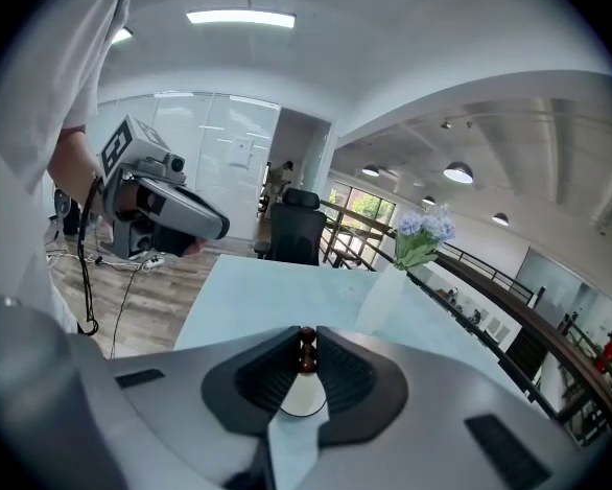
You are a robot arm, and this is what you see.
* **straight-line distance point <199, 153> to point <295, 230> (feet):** 7.1
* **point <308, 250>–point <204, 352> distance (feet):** 4.5
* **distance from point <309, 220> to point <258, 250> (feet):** 2.2
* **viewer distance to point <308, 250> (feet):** 4.6
